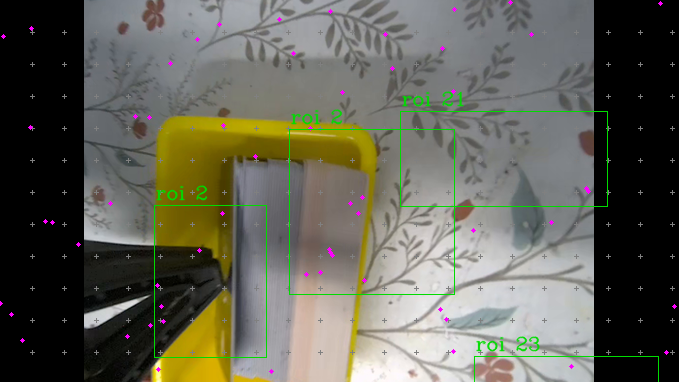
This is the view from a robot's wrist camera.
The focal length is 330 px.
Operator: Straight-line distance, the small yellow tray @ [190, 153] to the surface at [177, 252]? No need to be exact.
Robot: 42 millimeters
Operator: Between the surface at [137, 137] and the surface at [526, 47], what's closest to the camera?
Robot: The surface at [526, 47]
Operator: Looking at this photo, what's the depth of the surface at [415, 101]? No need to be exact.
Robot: 156 millimeters
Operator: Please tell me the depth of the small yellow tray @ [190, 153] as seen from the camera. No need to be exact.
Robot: 143 millimeters
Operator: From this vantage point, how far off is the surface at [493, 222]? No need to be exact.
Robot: 152 millimeters
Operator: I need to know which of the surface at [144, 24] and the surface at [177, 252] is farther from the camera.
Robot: The surface at [144, 24]
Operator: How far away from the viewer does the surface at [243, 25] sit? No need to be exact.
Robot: 172 millimeters
